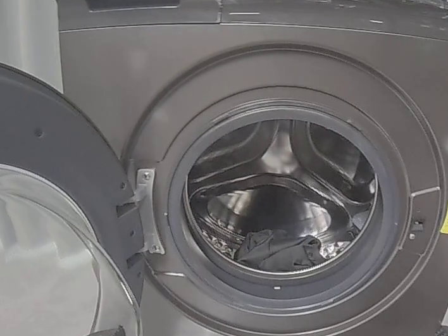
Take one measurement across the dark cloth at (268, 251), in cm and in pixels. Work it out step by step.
Actual span ~ 16.6 cm
Endpoints: (236, 251), (320, 251)
Span in pixels = 320 - 236 = 84 px
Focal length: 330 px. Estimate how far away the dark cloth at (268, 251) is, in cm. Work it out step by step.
Distance = focal length * actual span / span in pixels = 330 * 16.6 / 84 = 65.2 cm
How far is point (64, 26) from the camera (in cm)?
35.7
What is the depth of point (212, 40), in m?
0.36
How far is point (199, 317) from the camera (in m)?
0.51
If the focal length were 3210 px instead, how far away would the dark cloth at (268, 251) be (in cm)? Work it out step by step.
Distance = focal length * actual span / span in pixels = 3210 * 16.6 / 84 = 634.4 cm
